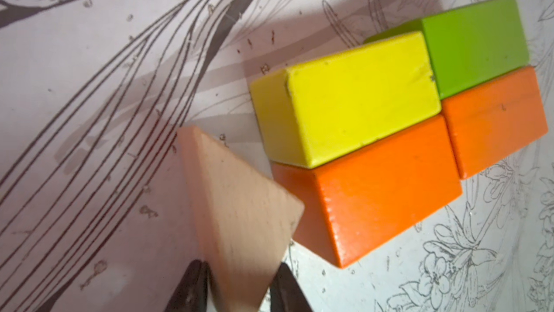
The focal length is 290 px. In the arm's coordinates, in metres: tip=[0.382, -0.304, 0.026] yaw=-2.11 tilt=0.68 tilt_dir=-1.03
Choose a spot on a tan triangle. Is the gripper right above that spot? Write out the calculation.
Tan triangle: pixel (235, 218)
Where the gripper would land: (242, 278)
Offset right in the image ~ -0.008 m
Offset up in the image ~ 0.022 m
Image right, in the arm's axes = (cos(yaw), sin(yaw)) = (cos(-2.11), sin(-2.11)) = (-0.513, -0.858)
Image up, in the arm's axes = (-sin(yaw), cos(yaw)) = (0.858, -0.513)
Move = offset right * image right + offset up * image up = -0.008 * (-0.513, -0.858) + 0.022 * (0.858, -0.513) = (0.023, -0.004) m
Goal = tip + move = (0.382, -0.304) + (0.023, -0.004) = (0.405, -0.308) m
Length of the move = sqrt(0.023**2 + (-0.004)**2) = 0.023 m
Lined up (within 0.02 m)? 0.023 >= 0.02, so no
